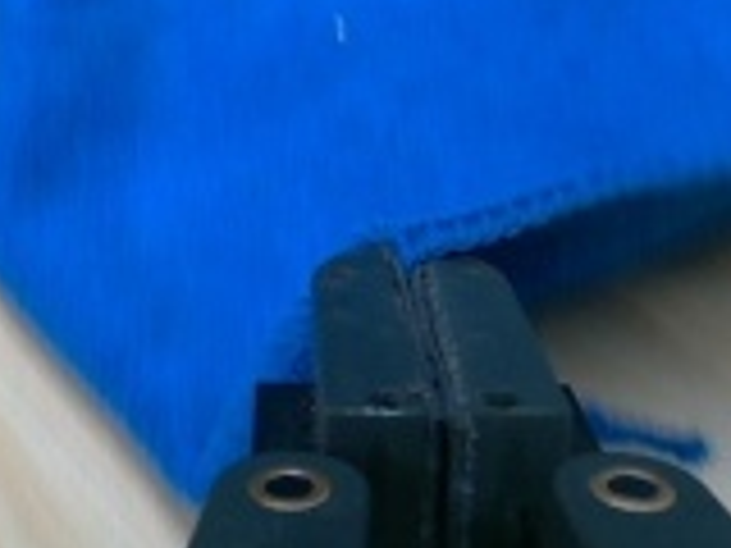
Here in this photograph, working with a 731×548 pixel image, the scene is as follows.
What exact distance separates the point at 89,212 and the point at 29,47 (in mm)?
41

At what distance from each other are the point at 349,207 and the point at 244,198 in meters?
0.018

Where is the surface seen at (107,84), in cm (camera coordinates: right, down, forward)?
(-4.9, -3.6, 18.7)

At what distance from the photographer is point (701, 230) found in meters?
0.161

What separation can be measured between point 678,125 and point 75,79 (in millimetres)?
110

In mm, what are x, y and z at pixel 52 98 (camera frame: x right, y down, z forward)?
(-59, -33, 185)

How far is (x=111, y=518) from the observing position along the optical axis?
14.7cm

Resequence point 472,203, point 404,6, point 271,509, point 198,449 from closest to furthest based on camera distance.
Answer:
point 271,509 → point 198,449 → point 472,203 → point 404,6

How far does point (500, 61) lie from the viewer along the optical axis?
18.3 centimetres

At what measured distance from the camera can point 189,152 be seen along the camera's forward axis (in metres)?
0.178

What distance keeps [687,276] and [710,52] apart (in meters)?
0.046

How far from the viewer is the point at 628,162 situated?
0.168m

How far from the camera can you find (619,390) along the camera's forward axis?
0.491ft

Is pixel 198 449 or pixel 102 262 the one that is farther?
pixel 102 262

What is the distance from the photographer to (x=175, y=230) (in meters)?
0.169

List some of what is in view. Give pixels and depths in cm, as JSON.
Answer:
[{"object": "cloth", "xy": [376, 11], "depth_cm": 19.2}]

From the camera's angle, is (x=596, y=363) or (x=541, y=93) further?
(x=541, y=93)

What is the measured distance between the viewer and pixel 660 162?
0.549ft
